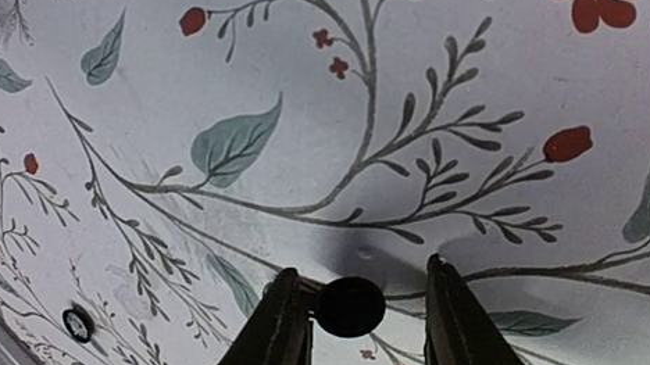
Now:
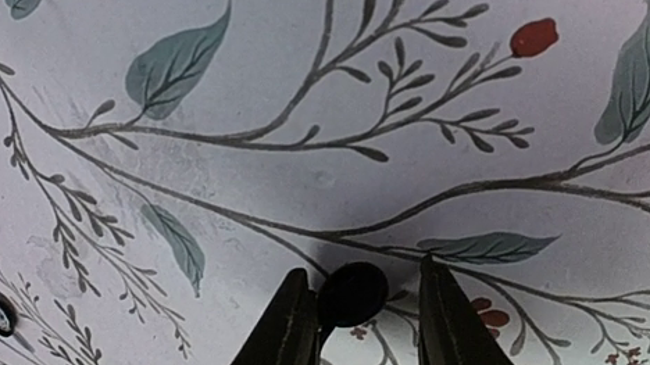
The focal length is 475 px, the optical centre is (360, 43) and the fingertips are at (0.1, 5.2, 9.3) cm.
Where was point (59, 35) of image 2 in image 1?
[130, 104]
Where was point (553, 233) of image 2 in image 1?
[576, 316]
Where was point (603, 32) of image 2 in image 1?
[639, 140]
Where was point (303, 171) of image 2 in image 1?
[348, 244]
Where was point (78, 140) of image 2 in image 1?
[150, 195]
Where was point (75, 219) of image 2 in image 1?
[149, 258]
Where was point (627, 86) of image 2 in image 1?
out of view
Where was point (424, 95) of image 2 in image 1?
[458, 190]
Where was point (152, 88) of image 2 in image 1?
[214, 160]
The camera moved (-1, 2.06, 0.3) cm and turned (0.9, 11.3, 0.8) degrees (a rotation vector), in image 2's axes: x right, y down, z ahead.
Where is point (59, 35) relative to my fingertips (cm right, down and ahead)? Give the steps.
Same point in image 1: (130, 104)
Lens distortion: too large to triangulate
Depth ≈ 9.7 cm
Right of the camera ≈ -7.1 cm
Down from the camera ≈ -0.2 cm
From the fingertips = (right, down, depth) - fingertips = (-7.1, -0.2, 9.7) - (0.1, 5.2, 9.3) = (-7.2, -5.4, 0.4) cm
Between the fingers? no
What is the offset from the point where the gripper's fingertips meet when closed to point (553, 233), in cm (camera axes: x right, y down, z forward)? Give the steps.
Same point in image 1: (576, 316)
Lens distortion: too large to triangulate
Depth ≈ 8.9 cm
Right of the camera ≈ 4.1 cm
Down from the camera ≈ 4.0 cm
From the fingertips = (right, down, depth) - fingertips = (4.1, 4.0, 8.9) - (0.1, 5.2, 9.3) = (4.0, -1.2, -0.4) cm
Between the fingers? maybe
